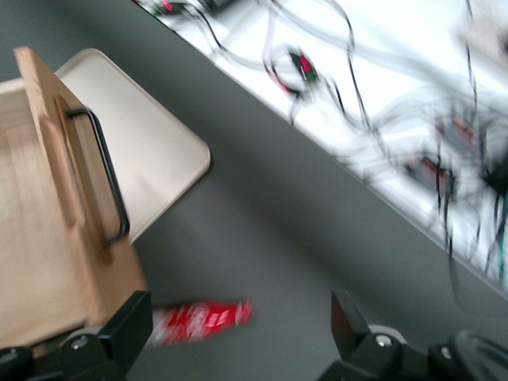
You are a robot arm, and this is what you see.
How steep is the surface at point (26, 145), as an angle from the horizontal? 3°
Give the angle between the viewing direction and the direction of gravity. 11°
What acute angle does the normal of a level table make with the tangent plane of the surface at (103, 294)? 9°
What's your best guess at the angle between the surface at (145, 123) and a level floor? 1°
